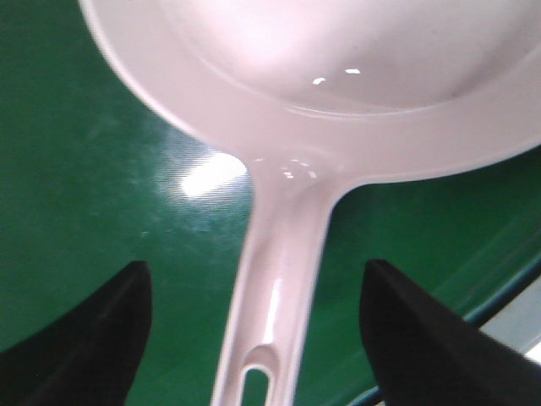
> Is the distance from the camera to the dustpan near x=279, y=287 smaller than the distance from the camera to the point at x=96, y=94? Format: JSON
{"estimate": true}
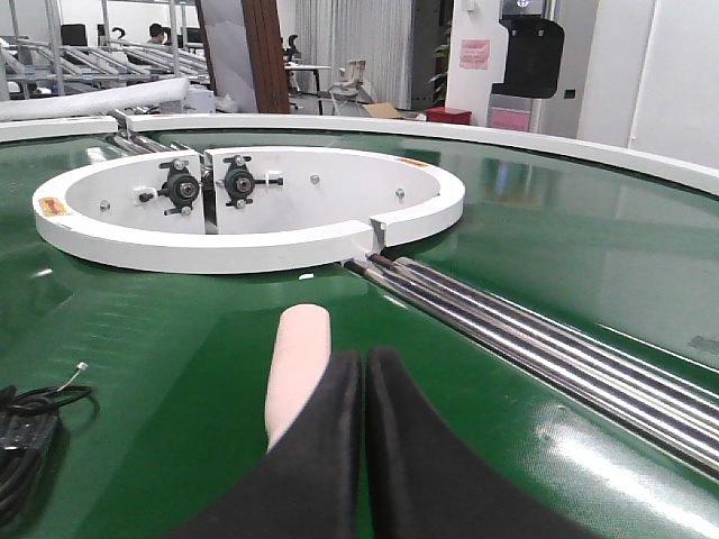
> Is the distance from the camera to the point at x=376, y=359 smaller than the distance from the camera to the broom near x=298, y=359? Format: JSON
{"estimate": true}
